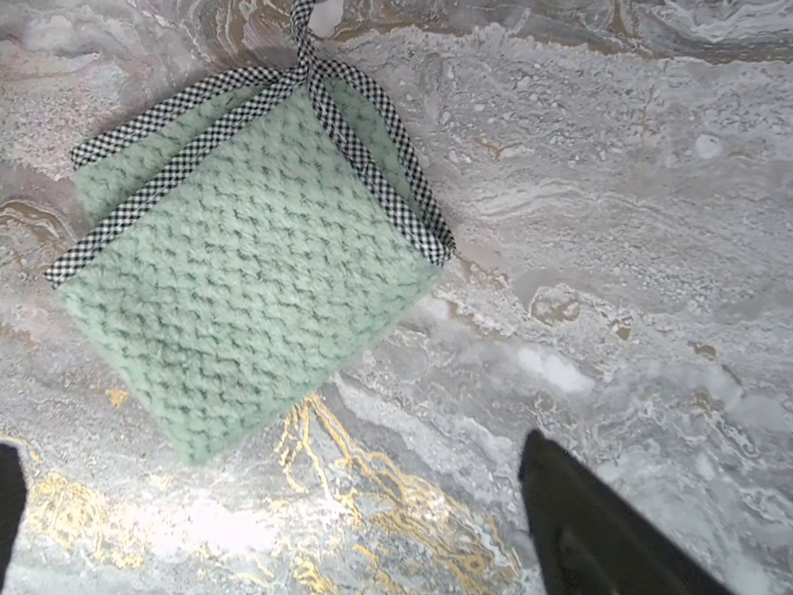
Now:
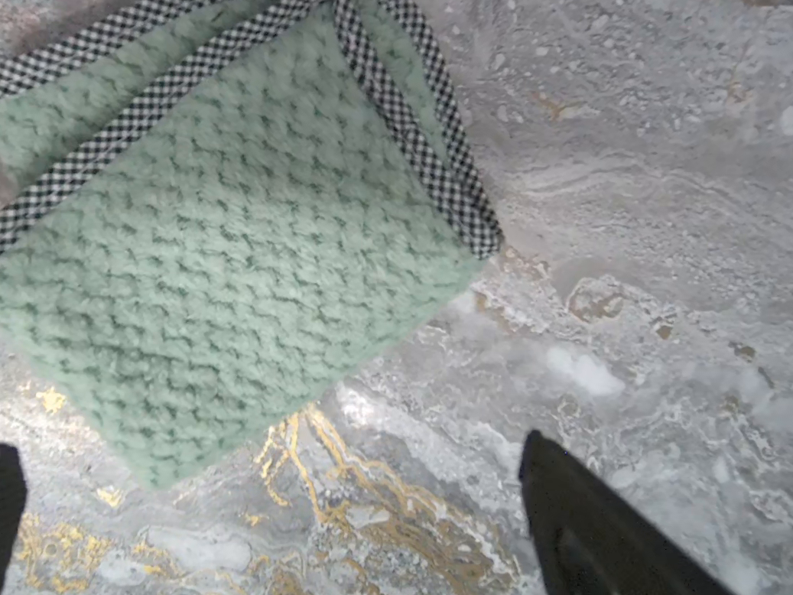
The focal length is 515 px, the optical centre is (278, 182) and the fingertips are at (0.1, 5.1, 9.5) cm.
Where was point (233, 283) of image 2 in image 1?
[247, 293]
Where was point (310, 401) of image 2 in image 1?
[313, 392]
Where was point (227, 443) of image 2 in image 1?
[247, 423]
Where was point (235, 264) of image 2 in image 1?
[248, 278]
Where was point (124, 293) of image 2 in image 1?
[167, 300]
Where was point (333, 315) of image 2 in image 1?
[323, 314]
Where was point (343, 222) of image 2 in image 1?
[327, 242]
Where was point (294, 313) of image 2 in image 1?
[294, 315]
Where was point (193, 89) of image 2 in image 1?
[213, 150]
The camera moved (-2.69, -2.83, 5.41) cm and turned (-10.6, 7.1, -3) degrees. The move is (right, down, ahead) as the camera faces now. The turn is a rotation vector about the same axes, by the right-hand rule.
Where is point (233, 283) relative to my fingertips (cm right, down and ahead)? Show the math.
Match in image 1: (247, 293)
Lens distortion: small
Corrected for the turn = (247, 293) rotated by (10.6, -7.1, 3) degrees = (180, 194)
Disparity in y = 194 − 283 = -89 px
Pixels from centre = 194 − 182 = 12 px
Depth = (focal length × move down − pixels from centre × move ahead) ÷ disparity = (515 × (-2.83) − 12 × 5.41) ÷ (-89) = (-1457.45 − 64.92) ÷ (-89) = -1522.37 ÷ (-89) = 17.1 cm
Right of the camera ≈ -1.5 cm
Down from the camera ≈ 3.1 cm
From the fingertips = (right, down, depth) − fingertips = (-1.5, 3.1, 17.1) − (0.1, 5.1, 9.5) = (-1.6, -2.0, 7.6) cm
Is that point where the fingertips would close? no
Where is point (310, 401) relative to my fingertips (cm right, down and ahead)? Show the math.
Match in image 1: (313, 392)
Lens distortion: small
Corrected for the turn = (313, 392) rotated by (10.6, -7.1, 3) degrees = (241, 287)
Disparity in y = 287 − 401 = -114 px
Pixels from centre = 287 − 182 = 105 px
Depth = (focal length × move down − pixels from centre × move ahead) ÷ disparity = (515 × (-2.83) − 105 × 5.41) ÷ (-114) = (-1457.45 − 568.05) ÷ (-114) = -2025.5 ÷ (-114) = 17.8 cm
Right of the camera ≈ 1.1 cm
Down from the camera ≈ 7.1 cm
From the fingertips = (right, down, depth) − fingertips = (1.1, 7.1, 17.8) − (0.1, 5.1, 9.5) = (1.0, 2.0, 8.3) cm
Is that point where the fingertips would close? no
